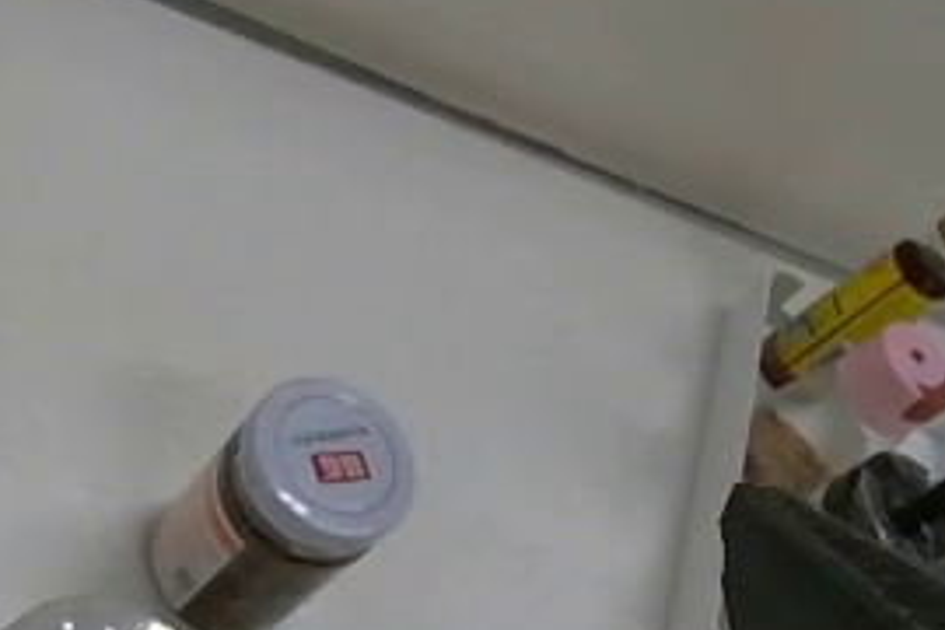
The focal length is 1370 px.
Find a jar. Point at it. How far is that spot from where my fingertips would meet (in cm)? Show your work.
Where the fingertips would meet: pixel (340, 512), depth ≈ 14.9 cm
Jar: pixel (309, 481), depth ≈ 44.0 cm
Forward = object depth − fingertip depth = 44.0 − 14.9 = 29.1 cm
Right of the fingertips ≈ -2.1 cm
Down from the fingertips ≈ 2.2 cm
Straight-line distance = √(forward² + right² + down²) = √(29.1² + (-2.1)² + 2.2²) = 29.3 cm
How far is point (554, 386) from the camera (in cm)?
66.3
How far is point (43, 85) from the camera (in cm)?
60.0
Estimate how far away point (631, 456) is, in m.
0.664
